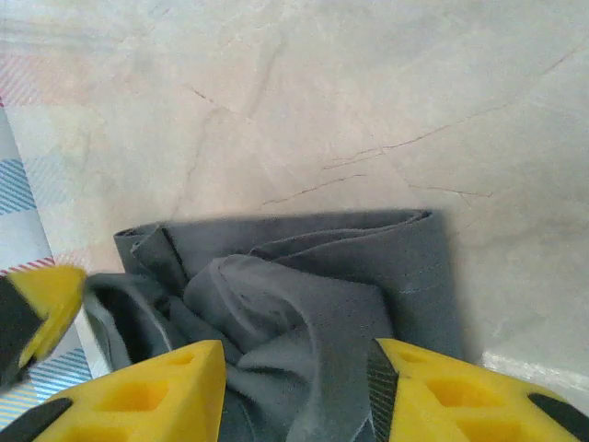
If I'm looking through this camera, how far away is the point at <305, 168>? Reply in plain English.
I'd say 16.2 cm.
What's the distance from my viewpoint to the creased worktop at <368, 91>? Reply in plain English.
Estimated at 13.1 cm.
Depth of the point at <541, 23> from the viewer? Reply in plain English.
9.3 cm.
Depth estimate for the point at <132, 145>, please. Reply in plain English.
Depth: 27.6 cm.
Along the optical axis, what's the offset from the point at <180, 356> to the point at <131, 34>? Reply in plain English.
Around 15.4 cm deeper.
Please determine how far apart the creased worktop at <368, 91> and the point at <180, 356> are. Reply in plain English.
approx 10.7 cm
Judging by depth only, is the point at <63, 262> nearer to the viewer than the point at <391, 209>? Yes or no?
no
